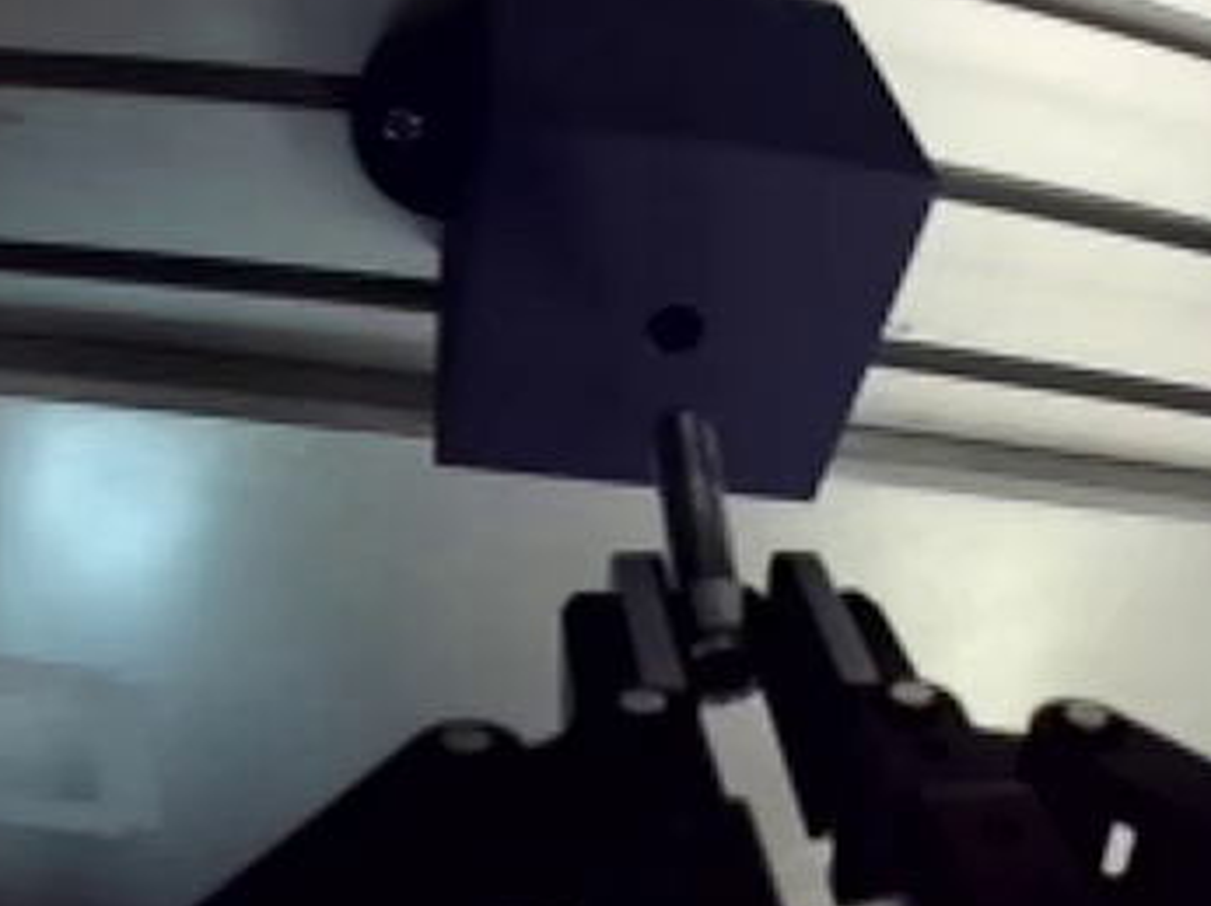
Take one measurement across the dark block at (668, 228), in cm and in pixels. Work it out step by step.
Physical span: about 7.5 cm
Edge pixels: (460, 206), (908, 255)
Span in pixels = sqrt((908 - 460)^2 + (255 - 206)^2) = 451 px
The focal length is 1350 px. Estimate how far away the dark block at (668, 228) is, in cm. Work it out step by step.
Distance = focal length * physical span / span in pixels = 1350 * 7.5 / 451 = 22.5 cm
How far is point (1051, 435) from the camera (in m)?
0.338
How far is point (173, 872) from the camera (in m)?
0.465
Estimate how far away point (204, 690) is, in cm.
39.1
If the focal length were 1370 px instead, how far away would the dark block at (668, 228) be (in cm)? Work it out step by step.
Distance = focal length * physical span / span in pixels = 1370 * 7.5 / 451 = 22.8 cm
